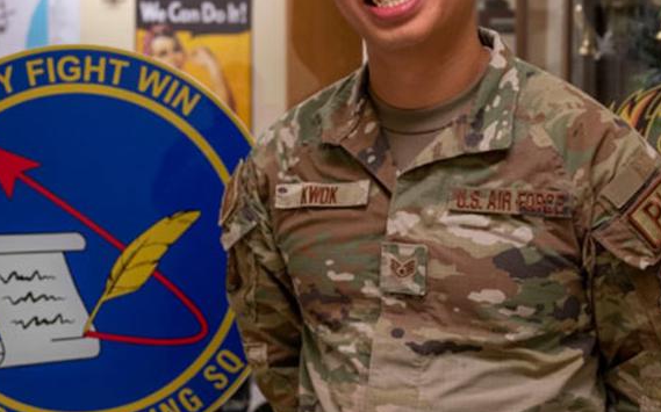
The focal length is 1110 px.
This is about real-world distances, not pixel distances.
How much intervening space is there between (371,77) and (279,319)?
0.38 meters

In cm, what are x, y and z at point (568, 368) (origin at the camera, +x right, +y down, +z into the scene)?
(29, 20, 139)

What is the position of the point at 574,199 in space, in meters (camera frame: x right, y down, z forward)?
(0.30, -0.01, 1.36)

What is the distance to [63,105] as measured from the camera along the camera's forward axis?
188 centimetres

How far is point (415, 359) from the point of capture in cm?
138

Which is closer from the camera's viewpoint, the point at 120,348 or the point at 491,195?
the point at 491,195

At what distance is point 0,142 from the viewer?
1.88 metres

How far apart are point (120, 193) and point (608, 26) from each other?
908 millimetres

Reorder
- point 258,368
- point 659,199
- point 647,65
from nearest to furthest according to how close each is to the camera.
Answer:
1. point 659,199
2. point 258,368
3. point 647,65

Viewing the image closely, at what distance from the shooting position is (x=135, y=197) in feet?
6.23

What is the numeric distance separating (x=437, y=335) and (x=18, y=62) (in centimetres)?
92

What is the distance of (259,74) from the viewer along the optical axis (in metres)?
1.90

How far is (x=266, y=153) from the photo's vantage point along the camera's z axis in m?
1.57

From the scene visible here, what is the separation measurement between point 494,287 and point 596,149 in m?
0.21

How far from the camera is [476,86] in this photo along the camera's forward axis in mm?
1430

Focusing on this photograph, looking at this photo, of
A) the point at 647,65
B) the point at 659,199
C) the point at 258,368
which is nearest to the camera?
the point at 659,199

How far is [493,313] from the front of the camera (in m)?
1.37

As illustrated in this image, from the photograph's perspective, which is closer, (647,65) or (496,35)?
(496,35)

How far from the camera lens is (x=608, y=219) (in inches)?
53.0

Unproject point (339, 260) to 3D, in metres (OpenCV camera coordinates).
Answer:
(0.01, 0.07, 1.44)

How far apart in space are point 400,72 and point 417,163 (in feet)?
0.39

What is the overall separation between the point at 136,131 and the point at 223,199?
0.27 metres
